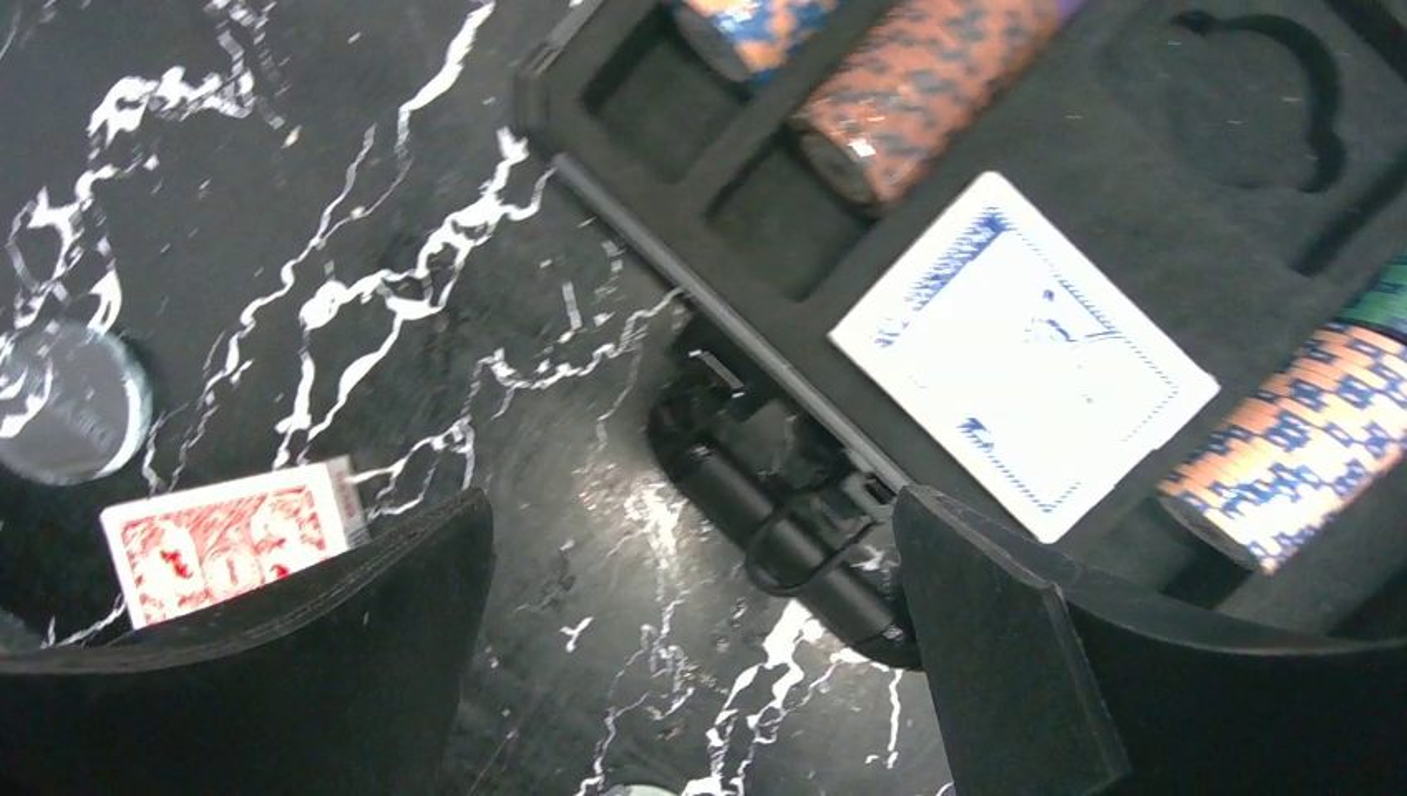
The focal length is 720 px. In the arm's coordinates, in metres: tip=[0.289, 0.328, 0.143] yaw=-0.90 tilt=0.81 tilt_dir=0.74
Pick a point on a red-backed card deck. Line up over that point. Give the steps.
Red-backed card deck: pixel (208, 543)
Spot straight below the gripper: (697, 439)
Offset right in the picture ≈ -0.185 m
Offset up in the picture ≈ -0.041 m
Picture right, in the arm's axes = (cos(yaw), sin(yaw)) = (cos(-0.90), sin(-0.90)) = (0.622, -0.783)
Picture up, in the arm's axes = (-sin(yaw), cos(yaw)) = (0.783, 0.622)
Move = offset right * picture right + offset up * picture up = -0.185 * (0.622, -0.783) + (-0.041) * (0.783, 0.622) = (-0.147, 0.119) m
New position = tip + move = (0.289, 0.328) + (-0.147, 0.119) = (0.142, 0.447) m
Distance to move = sqrt((-0.147)^2 + 0.119^2) = 0.189 m
Lined up before the move (within 0.02 m)? 0.189 >= 0.02, so no
